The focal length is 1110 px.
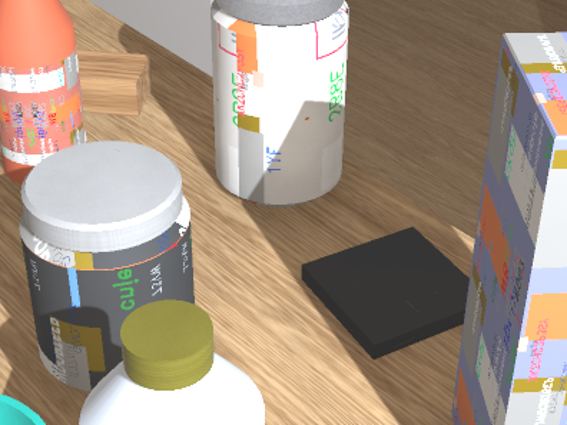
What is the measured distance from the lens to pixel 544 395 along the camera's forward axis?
1.317ft

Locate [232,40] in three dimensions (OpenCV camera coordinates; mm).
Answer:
(-27, -90, 582)

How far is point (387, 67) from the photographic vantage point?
2.422m

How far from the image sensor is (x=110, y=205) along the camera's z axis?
0.472 meters

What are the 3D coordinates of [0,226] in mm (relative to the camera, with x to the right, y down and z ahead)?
(-157, 8, 623)

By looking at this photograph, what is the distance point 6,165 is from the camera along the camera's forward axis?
65.9cm

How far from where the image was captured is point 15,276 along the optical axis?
588 mm

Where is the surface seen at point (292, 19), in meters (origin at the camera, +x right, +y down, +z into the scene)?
(0.005, -0.100, 0.568)

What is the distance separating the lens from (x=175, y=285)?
496 mm

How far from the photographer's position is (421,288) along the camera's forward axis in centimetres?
56.7

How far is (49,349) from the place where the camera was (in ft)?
1.673

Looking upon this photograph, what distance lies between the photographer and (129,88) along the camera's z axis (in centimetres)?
71.0
